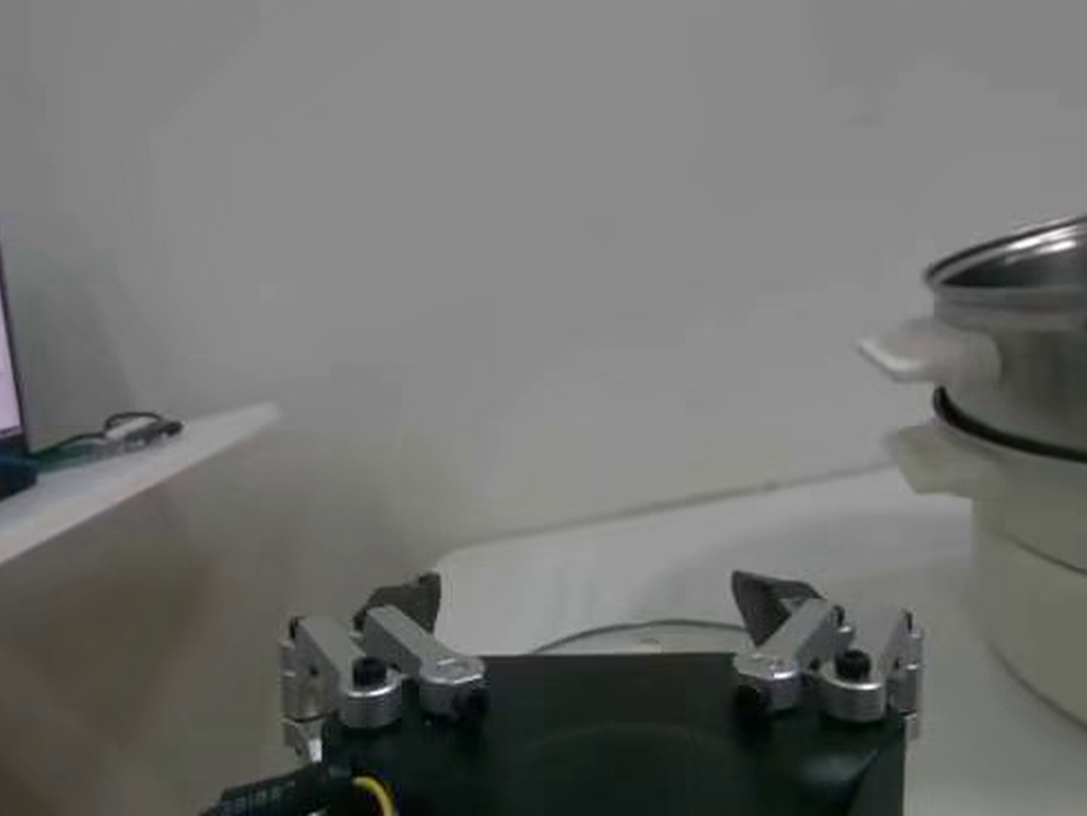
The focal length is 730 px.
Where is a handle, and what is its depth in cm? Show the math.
Pixel: (926, 353)
Opposite edges: (861, 351), (997, 351)
Apparent size = 997 - 861 = 136 px
True size ≈ 6.8 cm
Distance from the camera = focal length × true size / apparent size = 730 × 6.8 / 136 = 36.5 cm
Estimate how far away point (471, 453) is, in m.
0.77
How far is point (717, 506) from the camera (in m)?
0.72
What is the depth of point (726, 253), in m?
0.69
